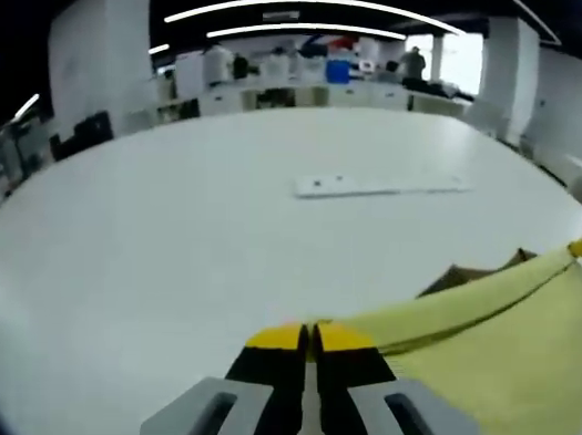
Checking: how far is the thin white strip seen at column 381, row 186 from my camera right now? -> 29.7 centimetres.
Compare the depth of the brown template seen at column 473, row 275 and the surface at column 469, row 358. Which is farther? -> The brown template seen at column 473, row 275.
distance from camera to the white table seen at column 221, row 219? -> 25.4 centimetres.
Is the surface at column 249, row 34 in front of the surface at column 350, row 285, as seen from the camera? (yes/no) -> No.
